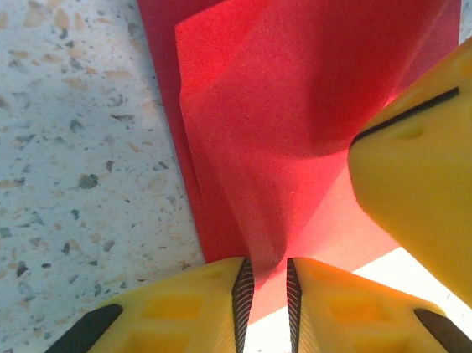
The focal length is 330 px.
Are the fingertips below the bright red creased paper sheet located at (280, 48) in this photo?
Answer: Yes.
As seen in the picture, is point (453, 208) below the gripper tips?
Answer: No.
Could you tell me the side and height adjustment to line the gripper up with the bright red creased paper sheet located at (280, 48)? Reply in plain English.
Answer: The move is 0.3 cm right and 6.0 cm up.
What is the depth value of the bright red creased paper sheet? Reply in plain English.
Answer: The camera is 7.7 cm from the bright red creased paper sheet.
